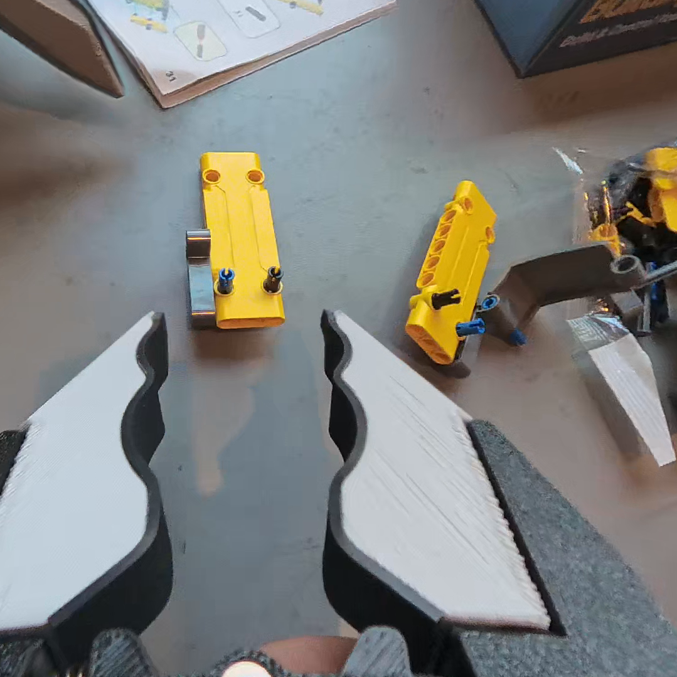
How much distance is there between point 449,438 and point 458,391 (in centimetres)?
10.6

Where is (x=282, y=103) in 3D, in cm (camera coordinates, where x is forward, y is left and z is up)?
(21.8, 2.6, 9.8)

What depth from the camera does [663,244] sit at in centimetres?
23.6

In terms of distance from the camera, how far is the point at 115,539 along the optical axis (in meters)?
0.066

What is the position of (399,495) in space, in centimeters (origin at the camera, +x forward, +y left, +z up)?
(8.1, -0.9, -2.5)

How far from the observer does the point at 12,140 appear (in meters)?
0.177

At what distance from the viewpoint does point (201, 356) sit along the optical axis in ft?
0.568

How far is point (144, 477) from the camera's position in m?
0.077

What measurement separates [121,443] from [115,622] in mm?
30

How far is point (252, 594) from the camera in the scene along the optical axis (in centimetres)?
15.3

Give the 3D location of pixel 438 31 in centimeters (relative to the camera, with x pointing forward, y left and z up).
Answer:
(25.7, -4.2, 14.1)

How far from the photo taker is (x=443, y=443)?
9.4cm

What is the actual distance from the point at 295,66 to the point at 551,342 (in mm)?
157

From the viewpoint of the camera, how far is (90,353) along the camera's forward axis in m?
0.162

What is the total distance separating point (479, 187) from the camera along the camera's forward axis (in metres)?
0.234
